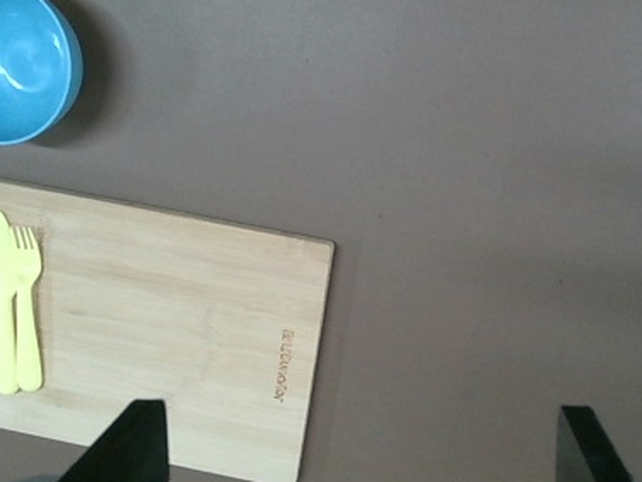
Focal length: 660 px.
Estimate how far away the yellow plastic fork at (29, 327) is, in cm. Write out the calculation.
True size ≈ 15.3 cm
Opposite edges: (26, 227), (31, 390)
Size in the image = √((31 - 26)² + (390 - 227)²) = 163 px
Distance = focal length · true size / size in the image = 660 · 15.3 / 163 = 62.0 cm
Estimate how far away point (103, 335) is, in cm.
60.1
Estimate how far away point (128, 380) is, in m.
0.61
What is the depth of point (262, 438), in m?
0.61
